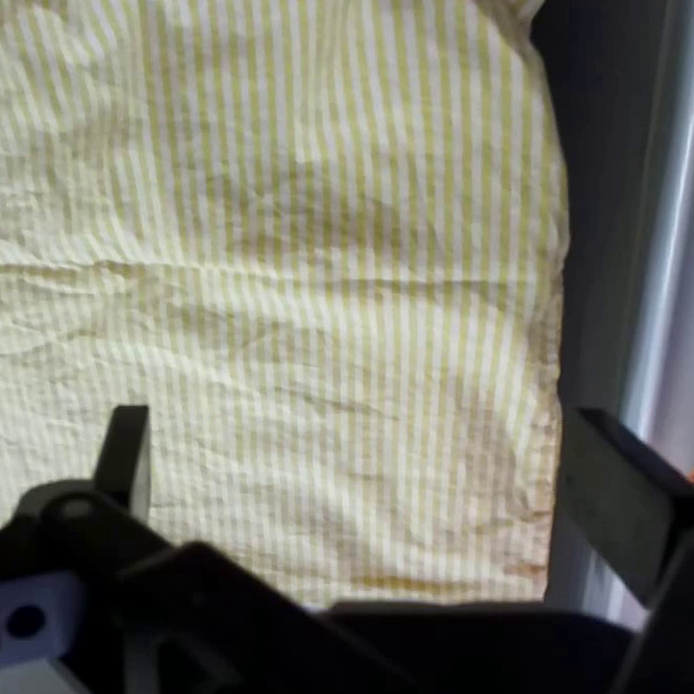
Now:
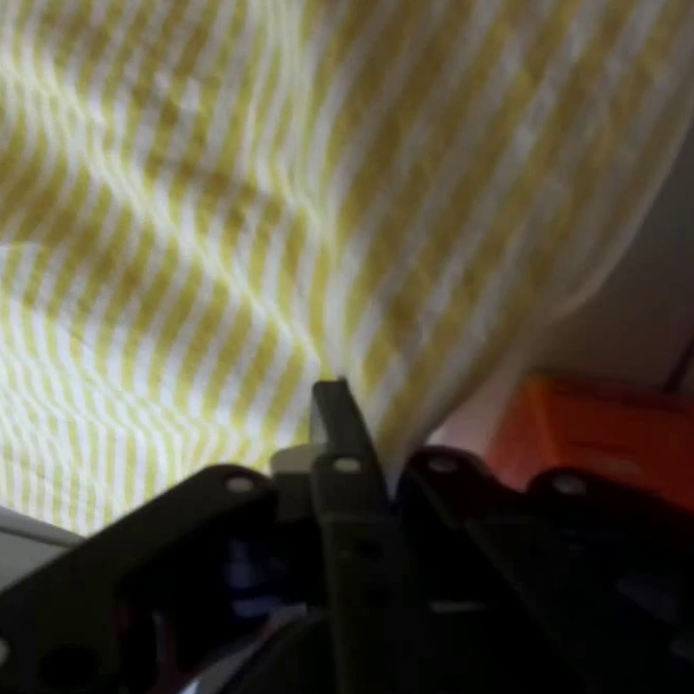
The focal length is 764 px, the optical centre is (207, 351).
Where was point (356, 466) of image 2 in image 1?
on the gripper
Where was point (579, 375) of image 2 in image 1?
out of view
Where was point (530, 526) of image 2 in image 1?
on the gripper
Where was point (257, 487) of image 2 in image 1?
on the gripper
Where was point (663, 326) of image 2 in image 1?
out of view
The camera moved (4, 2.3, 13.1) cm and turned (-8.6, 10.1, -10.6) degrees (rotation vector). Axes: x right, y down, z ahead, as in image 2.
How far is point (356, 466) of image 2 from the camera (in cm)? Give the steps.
In image 1: it moves with the camera, so can't triangulate
Depth ≈ 12.8 cm
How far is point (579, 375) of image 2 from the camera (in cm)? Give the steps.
In image 1: out of view, so can't triangulate
Depth ≈ 29.8 cm
